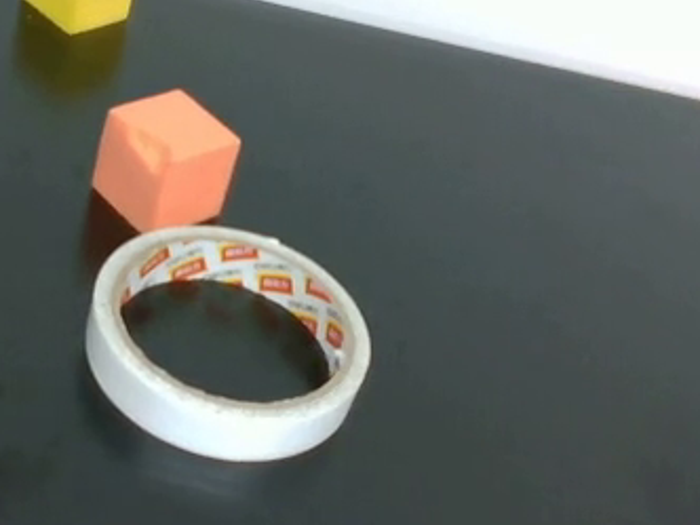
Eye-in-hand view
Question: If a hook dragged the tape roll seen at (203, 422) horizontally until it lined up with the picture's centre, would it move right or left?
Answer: Right.

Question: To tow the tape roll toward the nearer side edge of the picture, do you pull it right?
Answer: No.

